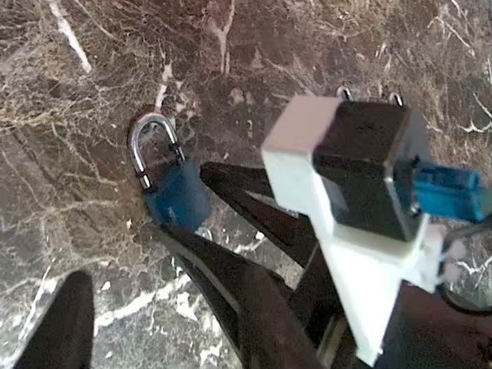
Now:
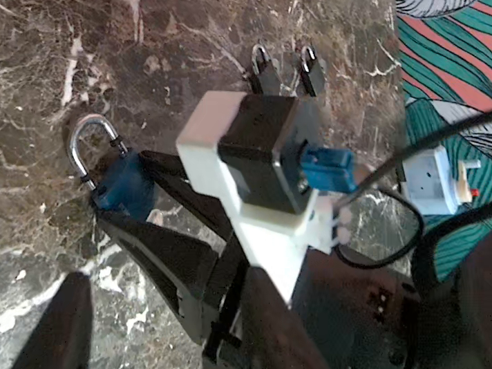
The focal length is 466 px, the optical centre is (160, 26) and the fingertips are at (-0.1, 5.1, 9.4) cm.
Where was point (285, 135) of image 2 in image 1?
[398, 147]
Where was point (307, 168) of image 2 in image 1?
[421, 189]
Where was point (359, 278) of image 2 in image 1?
[464, 326]
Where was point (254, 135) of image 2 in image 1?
[359, 144]
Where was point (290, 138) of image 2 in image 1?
[403, 152]
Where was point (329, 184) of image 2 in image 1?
[448, 210]
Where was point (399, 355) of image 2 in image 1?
out of view
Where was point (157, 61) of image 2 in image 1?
[241, 94]
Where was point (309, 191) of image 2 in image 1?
[420, 216]
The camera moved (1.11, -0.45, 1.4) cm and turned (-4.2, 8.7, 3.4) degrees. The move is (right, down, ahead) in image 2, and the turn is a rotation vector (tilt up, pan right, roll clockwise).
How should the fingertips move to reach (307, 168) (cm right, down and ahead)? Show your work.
Match in image 1: (421, 189)
Lens distortion: small, but non-square pixels can throw off triangulation
Depth by eye ≈ 16.5 cm
Right of the camera ≈ 5.2 cm
Down from the camera ≈ 4.7 cm
Offset = (right, down, depth) - fingertips = (5.2, 4.7, 16.5) - (-0.1, 5.1, 9.4) = (5.3, -0.4, 7.1) cm
Would closing now pinch that exact spot? no
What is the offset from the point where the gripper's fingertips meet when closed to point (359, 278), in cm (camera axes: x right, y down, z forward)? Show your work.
Match in image 1: (464, 326)
Lens distortion: small, but non-square pixels can throw off triangulation
Depth by eye ≈ 21.3 cm
Right of the camera ≈ 9.1 cm
Down from the camera ≈ 10.8 cm
Offset = (right, down, depth) - fingertips = (9.1, 10.8, 21.3) - (-0.1, 5.1, 9.4) = (9.2, 5.7, 11.9) cm
Would closing now pinch that exact spot? no
